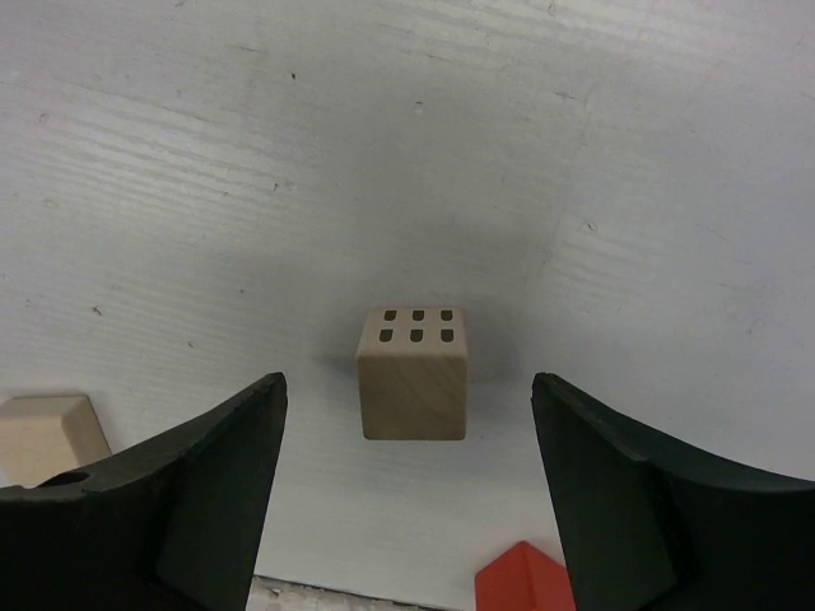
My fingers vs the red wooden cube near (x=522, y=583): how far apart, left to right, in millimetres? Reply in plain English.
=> Maybe 39 mm to the right.
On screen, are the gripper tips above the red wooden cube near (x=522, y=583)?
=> Yes.
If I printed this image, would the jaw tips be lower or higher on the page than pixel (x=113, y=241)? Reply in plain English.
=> The jaw tips are lower in the image.
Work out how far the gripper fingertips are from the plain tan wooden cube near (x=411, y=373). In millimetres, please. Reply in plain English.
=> Something like 22 mm.
